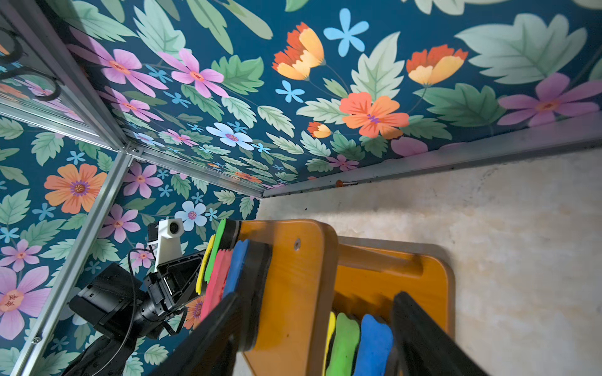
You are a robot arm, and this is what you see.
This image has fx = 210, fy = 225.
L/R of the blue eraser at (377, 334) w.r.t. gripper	Right.
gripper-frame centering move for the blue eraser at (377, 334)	Right: 62 millimeters, then down: 119 millimeters.
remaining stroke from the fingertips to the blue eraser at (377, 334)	55 millimeters.
